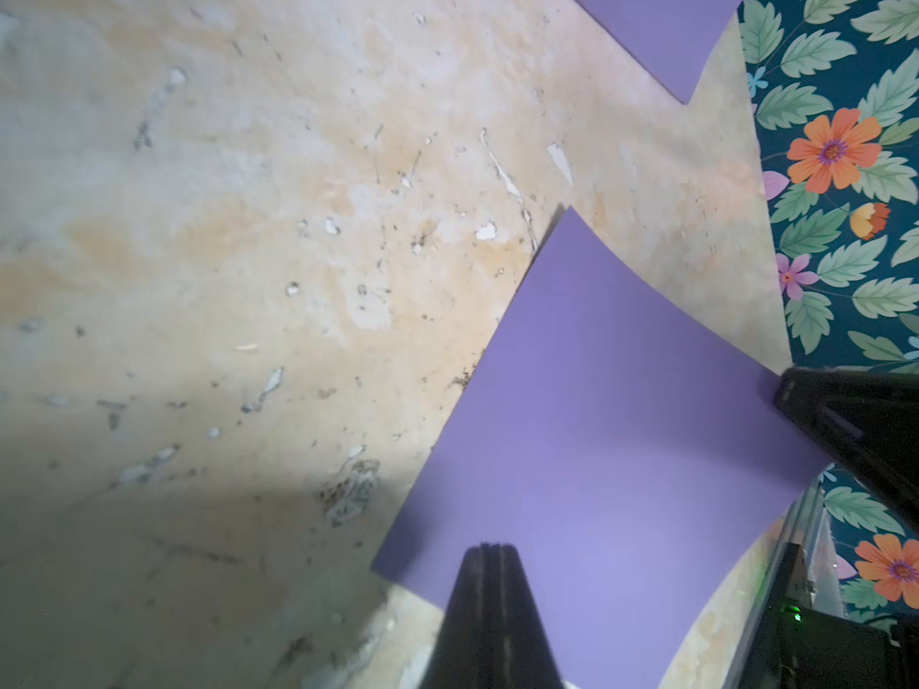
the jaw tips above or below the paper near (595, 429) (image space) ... below
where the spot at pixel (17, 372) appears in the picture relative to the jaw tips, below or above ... above
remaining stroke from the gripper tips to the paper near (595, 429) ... 2.3 inches
